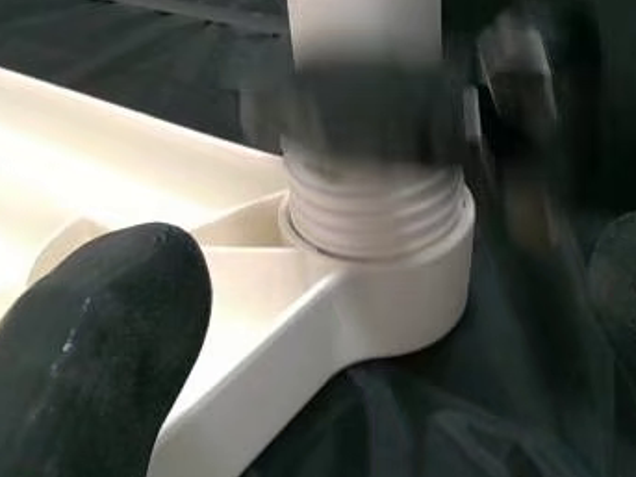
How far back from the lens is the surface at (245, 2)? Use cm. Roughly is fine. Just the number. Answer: 40
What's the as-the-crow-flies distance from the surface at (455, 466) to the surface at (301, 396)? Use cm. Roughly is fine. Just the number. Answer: 4
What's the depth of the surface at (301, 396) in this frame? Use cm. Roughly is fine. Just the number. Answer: 18
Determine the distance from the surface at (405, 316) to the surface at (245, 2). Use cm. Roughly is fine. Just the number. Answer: 27
